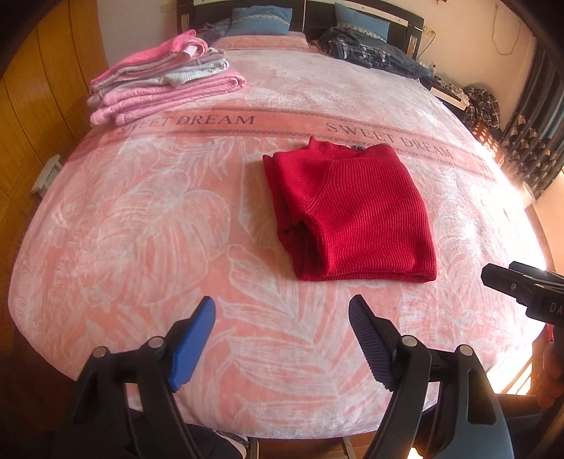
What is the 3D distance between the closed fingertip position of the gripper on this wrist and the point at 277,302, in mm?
137

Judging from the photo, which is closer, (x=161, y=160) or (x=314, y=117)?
(x=161, y=160)

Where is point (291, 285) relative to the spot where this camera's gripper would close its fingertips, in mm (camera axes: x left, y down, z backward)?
(-13, 23, -142)

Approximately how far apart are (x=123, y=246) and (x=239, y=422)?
301 millimetres

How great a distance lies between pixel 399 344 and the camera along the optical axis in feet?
0.226

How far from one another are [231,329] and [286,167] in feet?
0.792

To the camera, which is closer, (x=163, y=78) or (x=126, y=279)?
(x=126, y=279)

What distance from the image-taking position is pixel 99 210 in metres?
0.307

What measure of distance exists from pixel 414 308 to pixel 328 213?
18.8cm

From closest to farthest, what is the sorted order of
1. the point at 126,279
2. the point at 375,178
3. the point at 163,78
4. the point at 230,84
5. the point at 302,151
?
the point at 126,279 → the point at 375,178 → the point at 302,151 → the point at 163,78 → the point at 230,84

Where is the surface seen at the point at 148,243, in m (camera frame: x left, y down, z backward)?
(0.203, 0.005, -0.285)

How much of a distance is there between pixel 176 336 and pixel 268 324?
7.20 inches

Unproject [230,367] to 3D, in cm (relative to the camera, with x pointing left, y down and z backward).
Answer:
(5.9, 14.7, -21.4)

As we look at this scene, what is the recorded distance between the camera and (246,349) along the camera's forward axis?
0.229 meters

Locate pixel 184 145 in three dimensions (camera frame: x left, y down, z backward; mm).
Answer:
(210, -204, -404)

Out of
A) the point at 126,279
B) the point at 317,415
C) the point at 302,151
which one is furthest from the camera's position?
the point at 302,151

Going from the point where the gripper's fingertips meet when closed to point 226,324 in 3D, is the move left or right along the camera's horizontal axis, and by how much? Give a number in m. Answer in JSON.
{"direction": "left", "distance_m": 0.067}

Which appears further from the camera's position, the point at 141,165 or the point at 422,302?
the point at 141,165

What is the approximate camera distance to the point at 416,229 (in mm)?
279

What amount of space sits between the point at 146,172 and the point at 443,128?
97.0 centimetres

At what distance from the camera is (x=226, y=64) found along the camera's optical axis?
46.8cm

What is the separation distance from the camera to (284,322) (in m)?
0.249

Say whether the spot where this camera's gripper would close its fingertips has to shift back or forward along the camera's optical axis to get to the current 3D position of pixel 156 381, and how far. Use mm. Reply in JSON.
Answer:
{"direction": "back", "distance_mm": 79}

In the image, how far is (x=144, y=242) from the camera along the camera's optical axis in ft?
0.936

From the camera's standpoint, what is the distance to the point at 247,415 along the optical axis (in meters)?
0.183

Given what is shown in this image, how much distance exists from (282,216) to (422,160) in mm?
404

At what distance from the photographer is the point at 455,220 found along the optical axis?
1.133 feet
